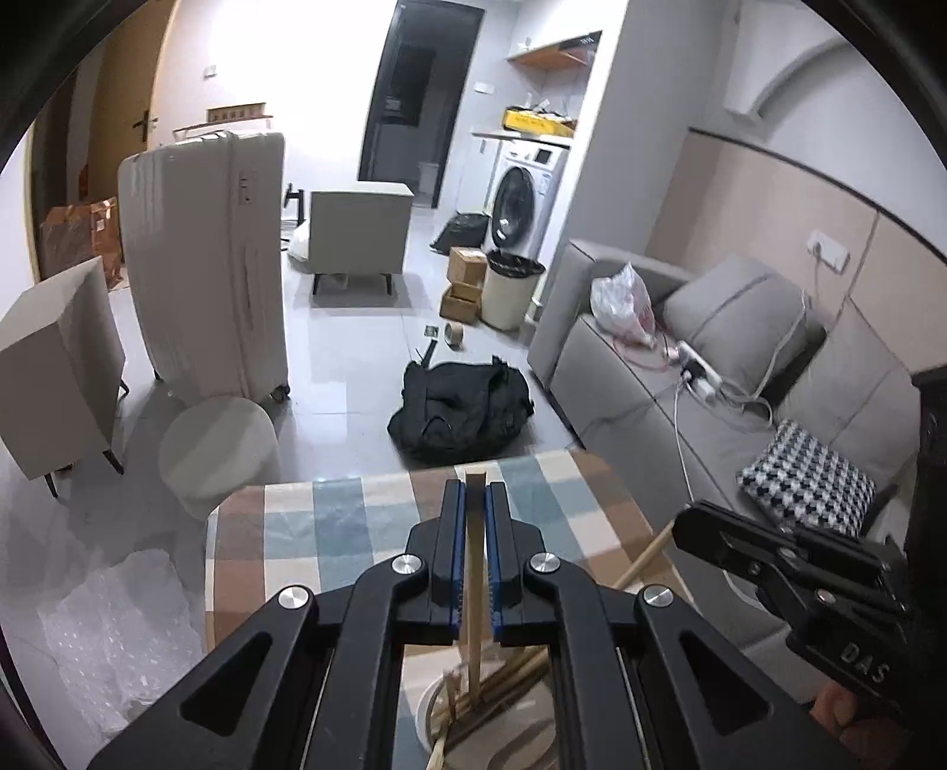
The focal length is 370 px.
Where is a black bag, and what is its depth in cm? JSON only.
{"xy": [462, 409], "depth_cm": 99.2}
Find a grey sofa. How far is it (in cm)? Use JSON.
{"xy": [691, 429], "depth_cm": 69.6}
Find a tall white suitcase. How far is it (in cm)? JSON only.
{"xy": [208, 267], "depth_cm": 54.1}
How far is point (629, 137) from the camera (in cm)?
114.6
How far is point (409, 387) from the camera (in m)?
1.051
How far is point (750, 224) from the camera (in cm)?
98.3
